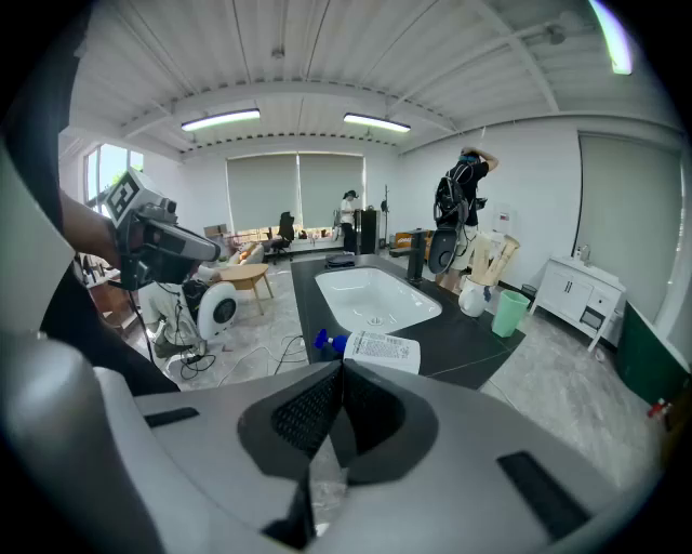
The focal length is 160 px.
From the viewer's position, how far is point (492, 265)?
0.320 meters

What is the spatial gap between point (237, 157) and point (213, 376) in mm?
4447

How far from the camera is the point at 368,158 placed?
3.640 metres

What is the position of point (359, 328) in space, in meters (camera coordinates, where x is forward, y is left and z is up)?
(0.575, -0.048, -0.179)

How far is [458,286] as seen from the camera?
2.162 m

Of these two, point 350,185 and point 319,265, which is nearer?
point 319,265

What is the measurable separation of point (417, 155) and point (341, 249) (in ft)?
10.022

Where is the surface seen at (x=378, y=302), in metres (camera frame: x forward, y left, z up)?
(0.674, -0.137, -0.099)

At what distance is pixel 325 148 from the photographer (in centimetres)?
338.1

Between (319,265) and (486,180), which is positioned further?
(486,180)

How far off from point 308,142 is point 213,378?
467.6 cm

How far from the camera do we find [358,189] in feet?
12.586

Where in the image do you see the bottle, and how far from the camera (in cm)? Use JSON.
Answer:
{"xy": [378, 350], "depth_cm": 23.1}

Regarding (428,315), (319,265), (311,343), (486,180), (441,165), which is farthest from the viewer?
(441,165)

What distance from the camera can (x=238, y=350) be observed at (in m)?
1.179

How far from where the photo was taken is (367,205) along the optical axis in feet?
12.997

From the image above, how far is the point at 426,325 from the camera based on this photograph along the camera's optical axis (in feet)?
1.136

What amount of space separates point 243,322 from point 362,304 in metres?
1.458
